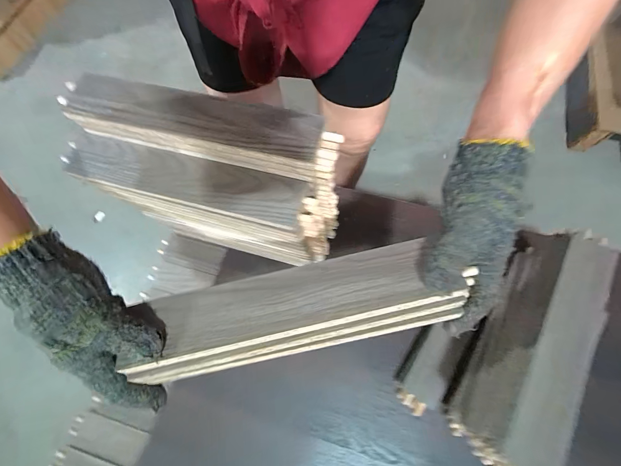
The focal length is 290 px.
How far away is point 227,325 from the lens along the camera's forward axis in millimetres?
242

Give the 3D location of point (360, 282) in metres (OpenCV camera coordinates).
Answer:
(0.043, 0.042, 0.247)

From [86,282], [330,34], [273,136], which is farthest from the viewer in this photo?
[330,34]

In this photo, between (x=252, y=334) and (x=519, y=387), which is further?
(x=519, y=387)

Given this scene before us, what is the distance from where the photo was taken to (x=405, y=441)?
0.46m

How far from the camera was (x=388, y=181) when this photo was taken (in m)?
1.59

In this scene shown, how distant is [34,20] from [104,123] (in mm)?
1856

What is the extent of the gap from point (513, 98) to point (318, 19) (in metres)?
0.28

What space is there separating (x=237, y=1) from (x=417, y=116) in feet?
4.55

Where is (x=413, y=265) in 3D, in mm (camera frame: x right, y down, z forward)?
(88, 28, 249)

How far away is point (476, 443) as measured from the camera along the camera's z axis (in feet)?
1.25

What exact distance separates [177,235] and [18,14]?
1.78 meters

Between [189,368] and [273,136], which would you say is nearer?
[189,368]

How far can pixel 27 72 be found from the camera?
55.18 inches

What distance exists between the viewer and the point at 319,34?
0.40m

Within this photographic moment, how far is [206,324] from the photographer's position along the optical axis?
24.5cm

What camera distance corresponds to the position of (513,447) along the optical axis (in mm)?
313

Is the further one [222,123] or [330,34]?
[330,34]

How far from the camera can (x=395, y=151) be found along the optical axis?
1.58 m

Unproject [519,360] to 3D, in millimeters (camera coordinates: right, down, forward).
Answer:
(251, 153, 350)

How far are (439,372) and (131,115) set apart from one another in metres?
0.55

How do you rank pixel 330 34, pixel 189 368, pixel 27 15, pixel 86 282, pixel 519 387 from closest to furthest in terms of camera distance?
pixel 86 282 < pixel 189 368 < pixel 519 387 < pixel 330 34 < pixel 27 15

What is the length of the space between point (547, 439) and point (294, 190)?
37.4 centimetres
